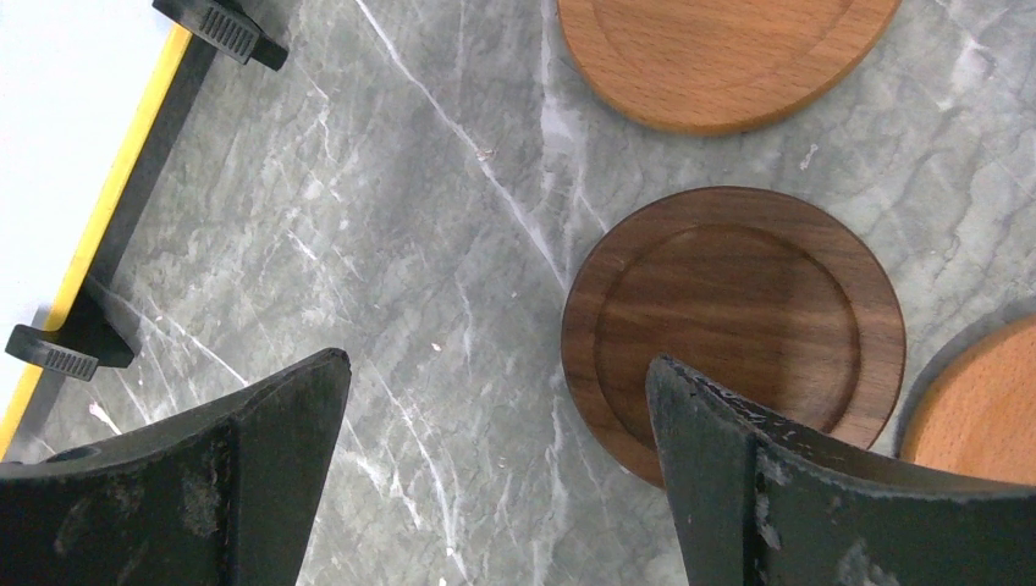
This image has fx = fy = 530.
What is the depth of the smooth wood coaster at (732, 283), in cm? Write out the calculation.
Real size ≈ 8.8 cm
Edges: (563, 358), (895, 297)
Apparent size = √((895 − 563)² + (358 − 297)²) = 338 px
Depth = focal length × real size ÷ apparent size = 530 × 8.8 ÷ 338 = 13.8 cm
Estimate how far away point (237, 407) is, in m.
0.098
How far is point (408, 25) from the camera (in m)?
0.179
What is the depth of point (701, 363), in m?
0.149
